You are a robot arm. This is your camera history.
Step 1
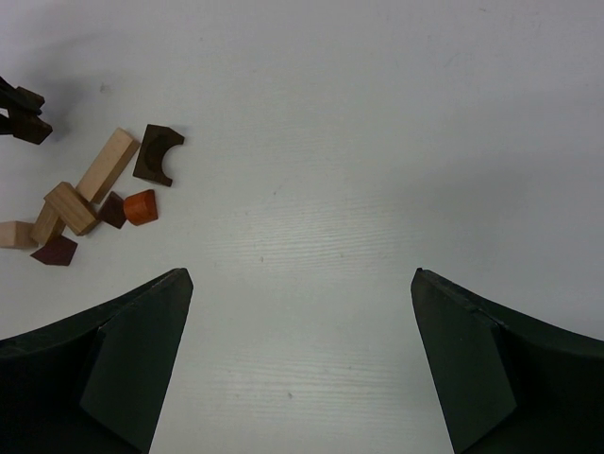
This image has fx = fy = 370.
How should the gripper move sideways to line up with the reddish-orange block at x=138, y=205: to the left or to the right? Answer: Left.
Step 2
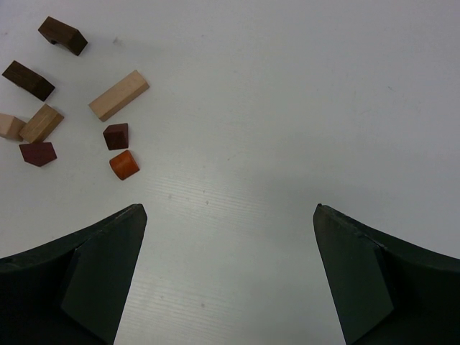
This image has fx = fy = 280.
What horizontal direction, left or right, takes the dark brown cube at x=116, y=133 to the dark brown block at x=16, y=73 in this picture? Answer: Left.
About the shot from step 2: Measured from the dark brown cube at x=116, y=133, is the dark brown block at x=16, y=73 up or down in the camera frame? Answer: Up.
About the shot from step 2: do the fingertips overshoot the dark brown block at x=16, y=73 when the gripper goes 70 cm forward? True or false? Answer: True.
